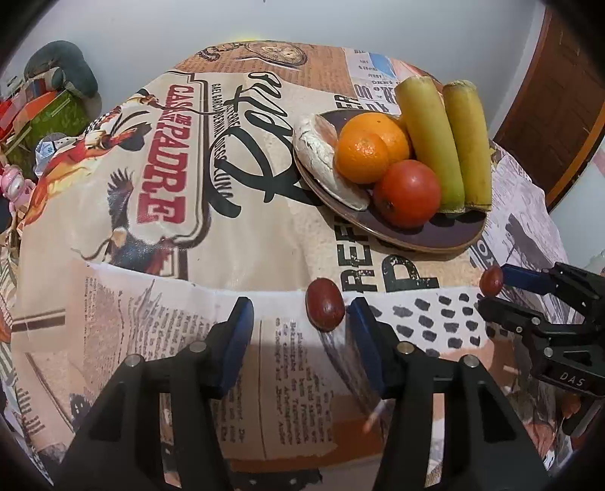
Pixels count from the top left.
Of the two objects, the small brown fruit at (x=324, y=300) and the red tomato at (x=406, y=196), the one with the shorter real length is the small brown fruit.
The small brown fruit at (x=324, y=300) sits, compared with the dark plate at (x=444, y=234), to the left in the photo.
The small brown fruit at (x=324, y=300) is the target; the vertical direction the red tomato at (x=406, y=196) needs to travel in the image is down.
